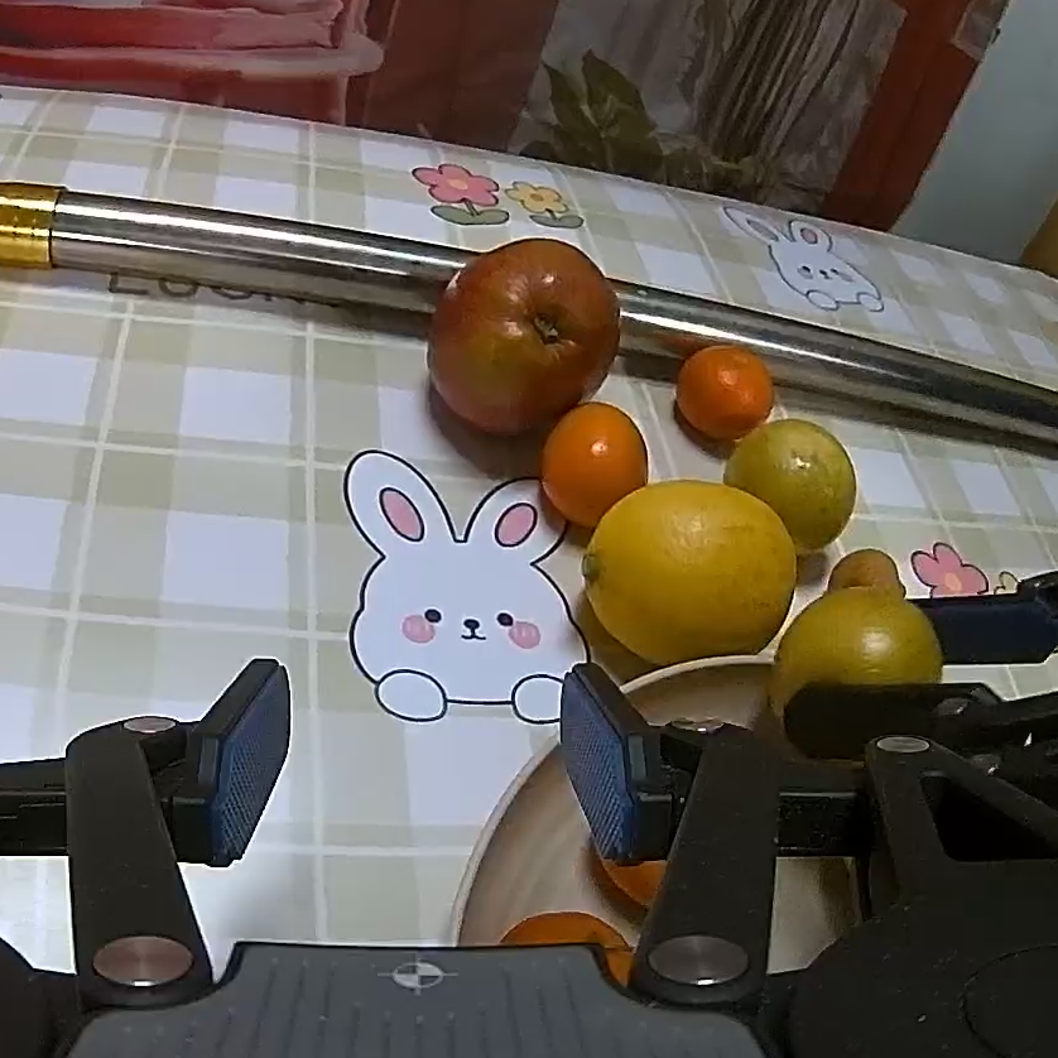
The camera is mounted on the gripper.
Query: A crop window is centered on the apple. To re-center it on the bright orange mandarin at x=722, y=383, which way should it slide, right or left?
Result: right
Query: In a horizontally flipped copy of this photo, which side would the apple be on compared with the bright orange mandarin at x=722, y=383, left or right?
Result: right
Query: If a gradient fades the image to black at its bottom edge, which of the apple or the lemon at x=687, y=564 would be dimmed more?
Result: the lemon
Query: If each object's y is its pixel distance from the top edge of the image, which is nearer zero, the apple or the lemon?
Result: the apple
